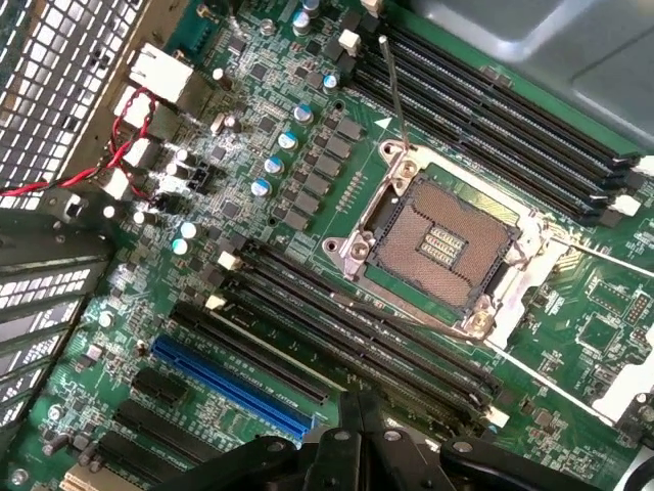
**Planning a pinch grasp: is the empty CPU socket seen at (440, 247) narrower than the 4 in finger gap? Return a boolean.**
true

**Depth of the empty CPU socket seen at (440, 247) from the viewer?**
The camera is 20.2 cm from the empty CPU socket seen at (440, 247).

